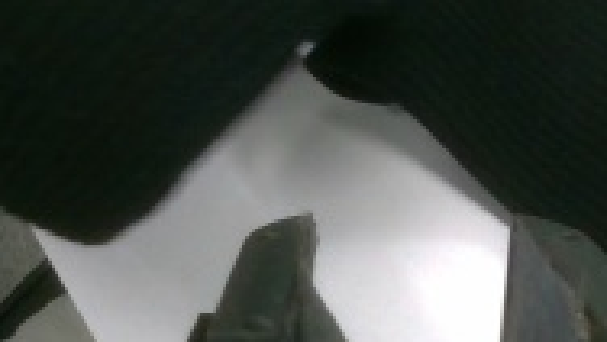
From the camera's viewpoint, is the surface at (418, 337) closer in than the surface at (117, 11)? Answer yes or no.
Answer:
no
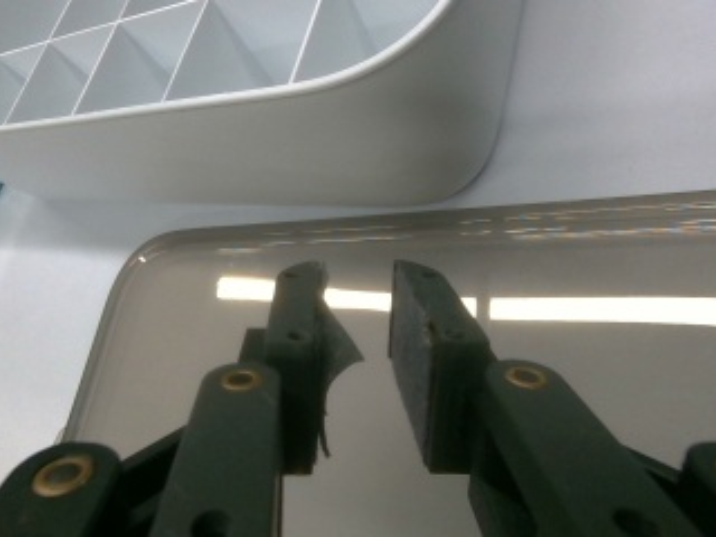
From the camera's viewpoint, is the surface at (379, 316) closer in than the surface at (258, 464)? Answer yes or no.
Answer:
no
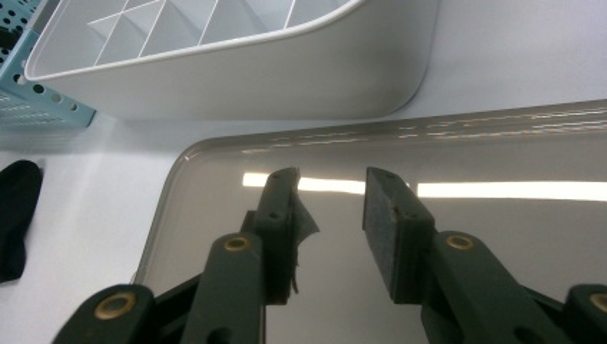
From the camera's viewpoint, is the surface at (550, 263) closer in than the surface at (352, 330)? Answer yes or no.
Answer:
yes
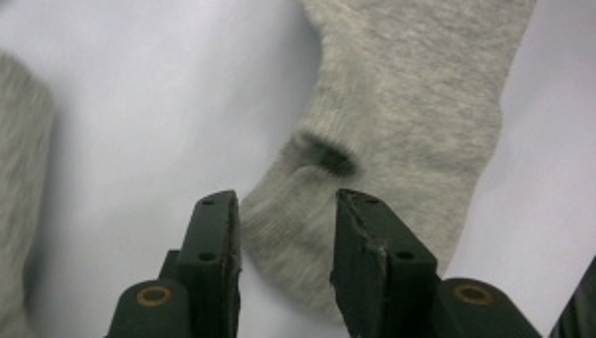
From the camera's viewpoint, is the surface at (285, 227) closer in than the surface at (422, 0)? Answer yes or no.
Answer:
yes
